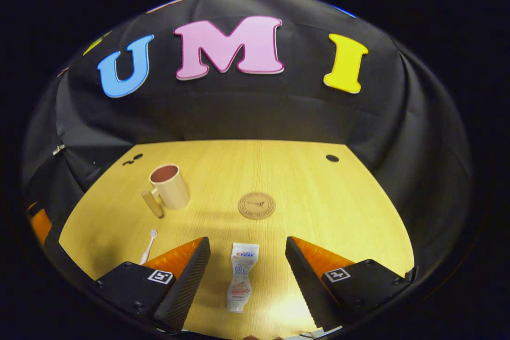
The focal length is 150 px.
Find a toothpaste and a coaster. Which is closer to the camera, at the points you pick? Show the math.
Toothpaste: pixel (241, 276), depth ≈ 20.6 cm
Coaster: pixel (257, 205), depth ≈ 35.8 cm
Compare the depths: 20.6 < 35.8
Closer: toothpaste
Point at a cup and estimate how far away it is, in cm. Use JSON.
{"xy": [169, 186], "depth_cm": 30.9}
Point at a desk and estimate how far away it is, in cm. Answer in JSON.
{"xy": [316, 189], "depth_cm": 38.8}
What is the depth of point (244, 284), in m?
0.193
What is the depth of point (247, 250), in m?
0.250
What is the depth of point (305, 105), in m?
0.485
